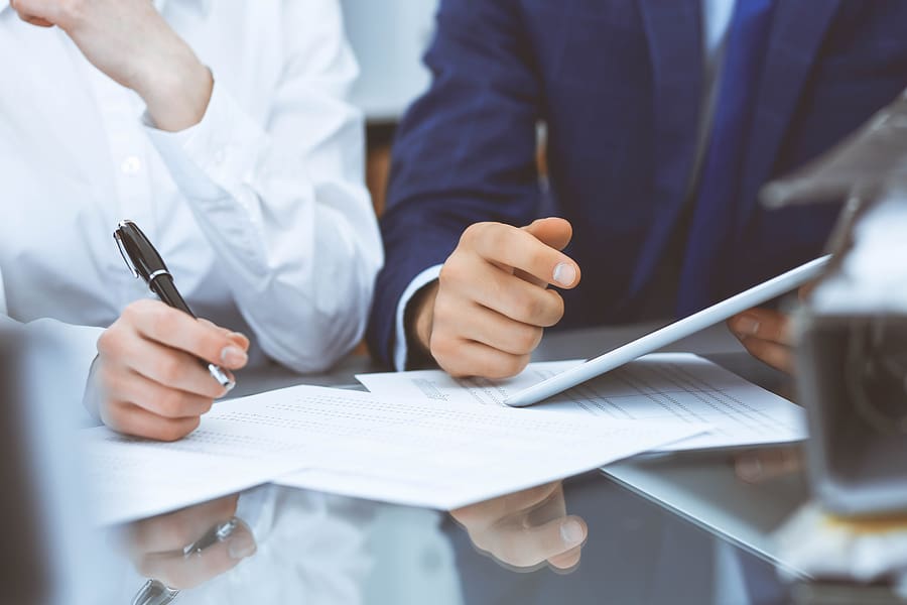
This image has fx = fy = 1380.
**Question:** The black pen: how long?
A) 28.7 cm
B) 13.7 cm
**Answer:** B

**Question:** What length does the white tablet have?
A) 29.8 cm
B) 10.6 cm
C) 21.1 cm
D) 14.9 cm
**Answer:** C

